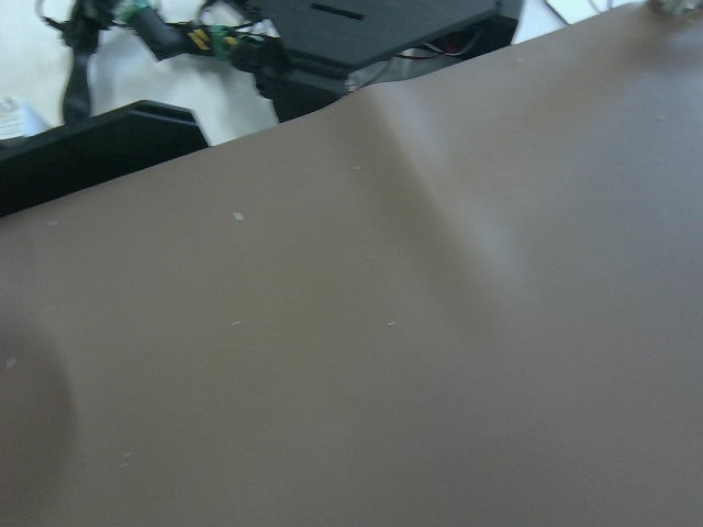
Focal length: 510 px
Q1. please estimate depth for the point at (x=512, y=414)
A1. 15 inches

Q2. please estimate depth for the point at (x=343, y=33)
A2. 21 inches

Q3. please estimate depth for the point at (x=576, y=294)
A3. 16 inches

